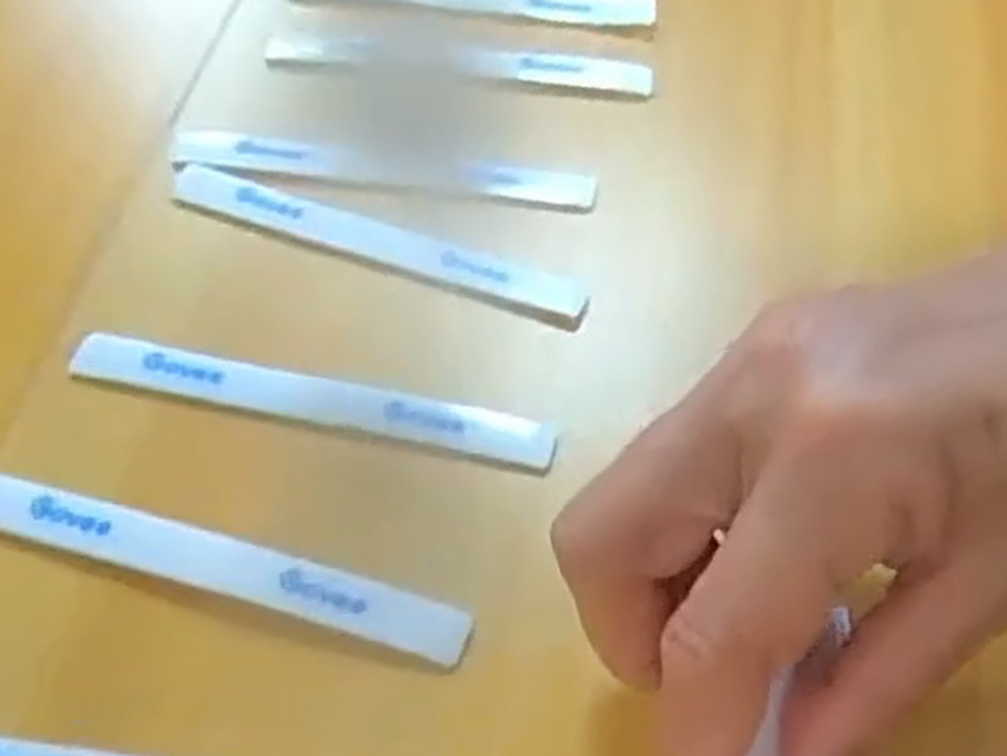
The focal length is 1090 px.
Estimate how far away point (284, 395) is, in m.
0.263
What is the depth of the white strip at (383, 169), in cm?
31.1
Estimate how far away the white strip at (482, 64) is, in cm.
33.6
